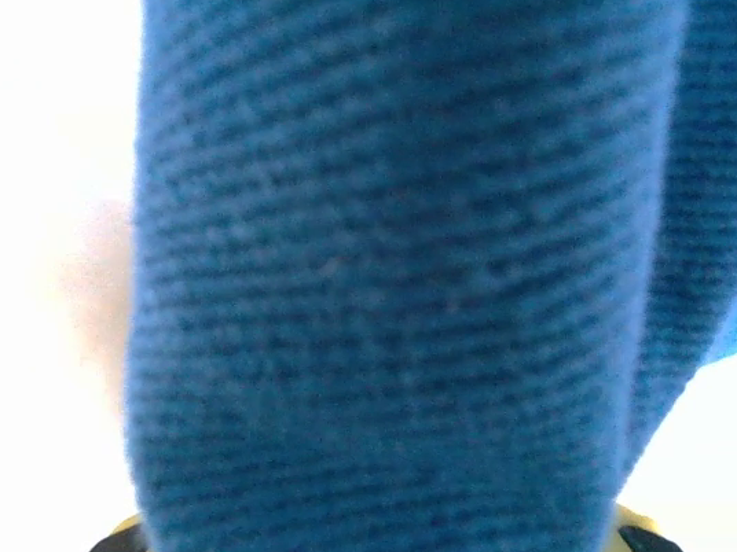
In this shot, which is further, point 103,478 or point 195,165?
point 103,478

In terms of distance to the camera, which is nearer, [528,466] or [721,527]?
[528,466]

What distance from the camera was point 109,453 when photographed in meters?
0.106

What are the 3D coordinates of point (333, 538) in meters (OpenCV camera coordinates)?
(-0.004, 0.029, 0.059)

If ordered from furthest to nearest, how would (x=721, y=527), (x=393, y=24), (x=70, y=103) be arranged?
(x=721, y=527) → (x=70, y=103) → (x=393, y=24)

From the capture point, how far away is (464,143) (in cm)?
4.9

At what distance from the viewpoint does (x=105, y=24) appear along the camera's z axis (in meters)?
0.085

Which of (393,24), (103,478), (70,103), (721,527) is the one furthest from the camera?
(721,527)

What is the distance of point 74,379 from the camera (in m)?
0.099

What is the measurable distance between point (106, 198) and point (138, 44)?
26 millimetres

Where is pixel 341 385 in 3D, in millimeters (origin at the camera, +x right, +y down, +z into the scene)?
(-3, 12, 58)

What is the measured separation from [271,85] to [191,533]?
0.162 ft

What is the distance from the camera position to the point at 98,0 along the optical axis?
0.084 m

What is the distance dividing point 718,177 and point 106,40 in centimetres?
9.2

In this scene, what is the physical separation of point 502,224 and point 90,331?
7.9 cm

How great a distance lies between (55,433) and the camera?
0.100 metres

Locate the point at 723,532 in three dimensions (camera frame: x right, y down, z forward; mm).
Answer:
(201, 145, 299)

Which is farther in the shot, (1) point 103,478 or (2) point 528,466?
(1) point 103,478

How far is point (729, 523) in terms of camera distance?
0.300 meters

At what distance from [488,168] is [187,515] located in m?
0.050

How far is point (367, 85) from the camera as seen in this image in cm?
4.8

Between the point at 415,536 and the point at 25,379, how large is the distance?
73 mm

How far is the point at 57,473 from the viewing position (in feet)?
0.334
